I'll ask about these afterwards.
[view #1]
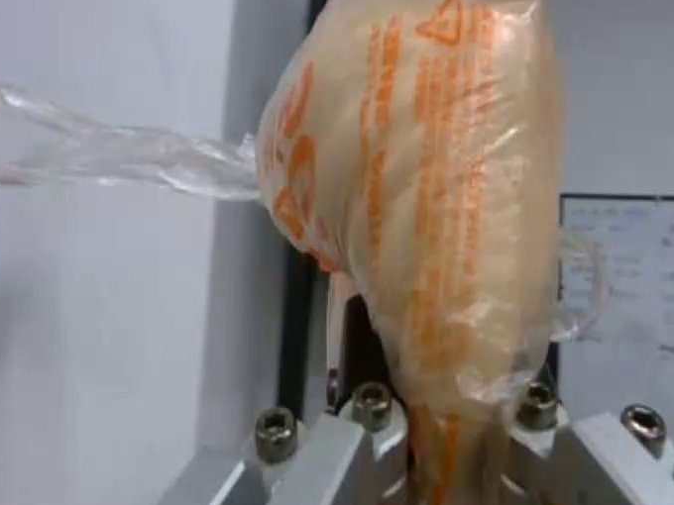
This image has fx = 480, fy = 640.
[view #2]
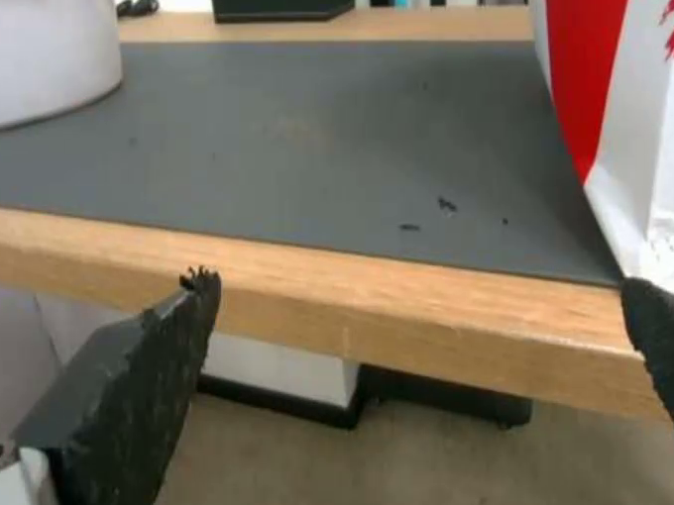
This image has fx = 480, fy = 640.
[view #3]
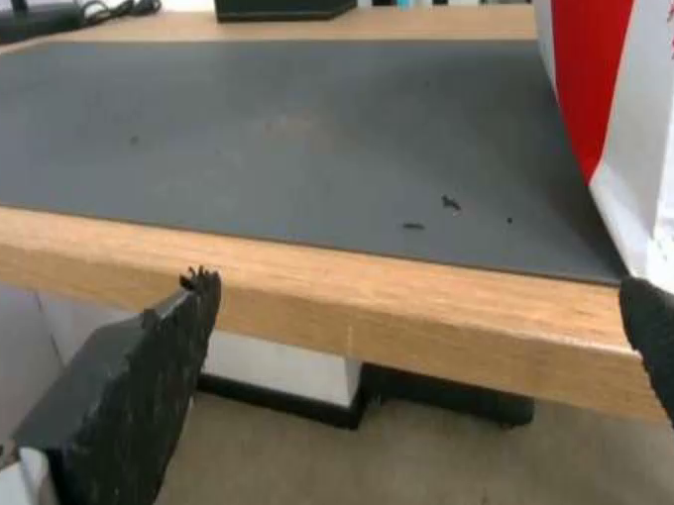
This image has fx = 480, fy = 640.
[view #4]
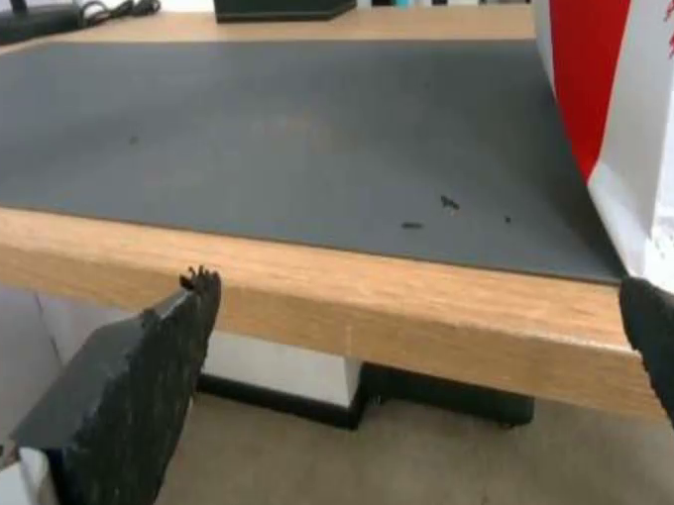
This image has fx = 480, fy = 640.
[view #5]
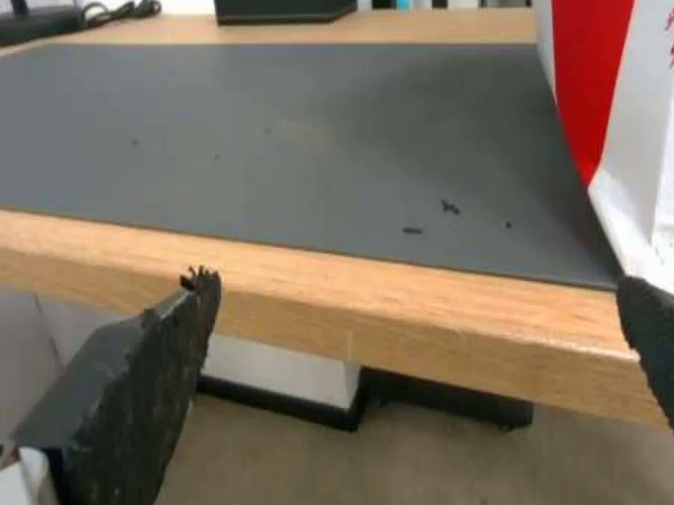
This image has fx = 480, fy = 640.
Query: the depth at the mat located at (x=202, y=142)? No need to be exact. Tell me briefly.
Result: Looks like 403 mm.
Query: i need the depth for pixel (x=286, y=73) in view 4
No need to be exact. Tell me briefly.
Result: About 526 mm.
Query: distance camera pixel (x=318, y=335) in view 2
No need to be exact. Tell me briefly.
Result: It's 224 mm away.
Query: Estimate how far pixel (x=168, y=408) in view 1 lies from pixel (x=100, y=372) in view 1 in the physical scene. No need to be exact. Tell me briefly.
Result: My estimate is 132 mm.
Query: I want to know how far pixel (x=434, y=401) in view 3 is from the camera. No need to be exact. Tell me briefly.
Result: Around 1361 mm.
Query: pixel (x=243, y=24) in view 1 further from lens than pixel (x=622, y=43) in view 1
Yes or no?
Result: No.
